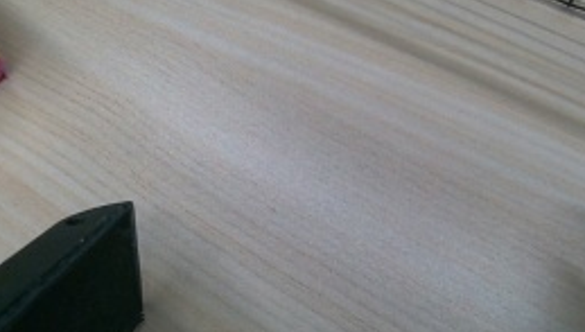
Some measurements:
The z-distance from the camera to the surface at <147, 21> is 13.7cm.
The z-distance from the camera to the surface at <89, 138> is 11.9cm.
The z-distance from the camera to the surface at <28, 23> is 13.9cm.
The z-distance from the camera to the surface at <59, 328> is 6.1cm.
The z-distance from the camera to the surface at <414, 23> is 13.1cm.
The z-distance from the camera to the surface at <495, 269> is 9.7cm.
